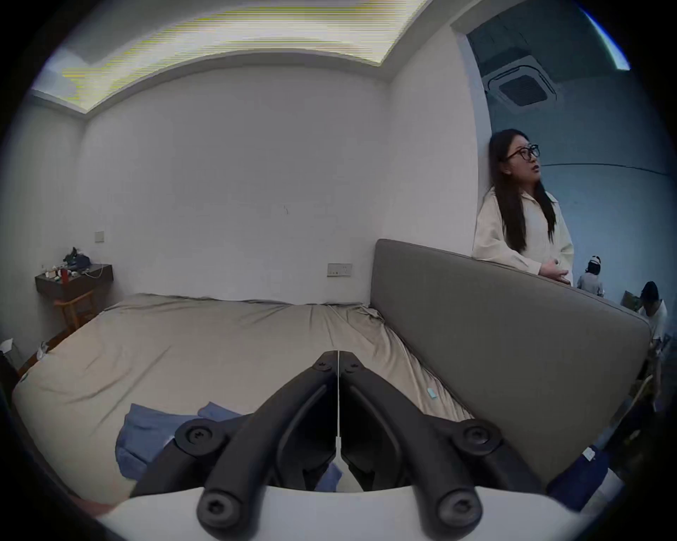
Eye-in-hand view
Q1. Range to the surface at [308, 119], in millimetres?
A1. The depth is 1123 mm.

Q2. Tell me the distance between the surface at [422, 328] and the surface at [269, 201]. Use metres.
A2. About 1.153 m, straight-line.

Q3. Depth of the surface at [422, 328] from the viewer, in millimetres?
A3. 820 mm from the camera.

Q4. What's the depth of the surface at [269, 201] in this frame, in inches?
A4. Its depth is about 47.7 in.

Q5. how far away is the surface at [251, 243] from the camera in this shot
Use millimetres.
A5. 1244 mm.

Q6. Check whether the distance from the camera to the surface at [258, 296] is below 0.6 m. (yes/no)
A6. no

